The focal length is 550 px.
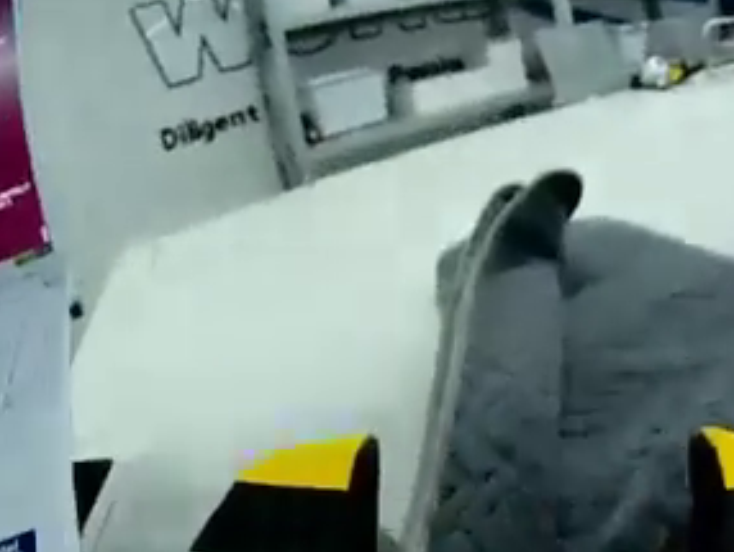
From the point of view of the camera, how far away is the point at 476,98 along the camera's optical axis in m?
2.64

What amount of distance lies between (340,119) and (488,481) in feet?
8.00

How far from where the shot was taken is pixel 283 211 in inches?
39.65

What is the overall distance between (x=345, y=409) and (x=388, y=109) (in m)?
2.65

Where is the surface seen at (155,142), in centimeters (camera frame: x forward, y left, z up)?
(256.4, 110.5, 61.2)

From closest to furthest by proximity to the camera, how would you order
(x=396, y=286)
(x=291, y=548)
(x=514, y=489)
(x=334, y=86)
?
(x=291, y=548)
(x=514, y=489)
(x=396, y=286)
(x=334, y=86)

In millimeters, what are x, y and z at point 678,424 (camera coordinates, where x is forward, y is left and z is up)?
(206, -131, -70)

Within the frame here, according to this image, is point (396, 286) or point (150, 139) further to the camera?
point (150, 139)

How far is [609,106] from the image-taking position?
1.23 m

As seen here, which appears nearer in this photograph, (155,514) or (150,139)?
(155,514)

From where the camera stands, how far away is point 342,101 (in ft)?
8.14

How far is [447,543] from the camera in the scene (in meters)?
0.20

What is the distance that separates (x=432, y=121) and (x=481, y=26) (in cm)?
100.9

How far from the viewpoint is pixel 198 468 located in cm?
33.5

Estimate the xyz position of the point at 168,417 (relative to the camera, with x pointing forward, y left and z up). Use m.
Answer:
(0.408, 0.164, -0.113)

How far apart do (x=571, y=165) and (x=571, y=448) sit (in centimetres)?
63.1

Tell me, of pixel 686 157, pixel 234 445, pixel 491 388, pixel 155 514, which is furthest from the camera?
pixel 686 157

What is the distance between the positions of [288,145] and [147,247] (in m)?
1.70

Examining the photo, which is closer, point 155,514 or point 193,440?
point 155,514

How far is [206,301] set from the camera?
0.65m

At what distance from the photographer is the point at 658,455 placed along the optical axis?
0.634 feet

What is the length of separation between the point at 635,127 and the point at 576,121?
0.22 meters

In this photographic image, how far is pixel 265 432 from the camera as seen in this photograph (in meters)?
0.35
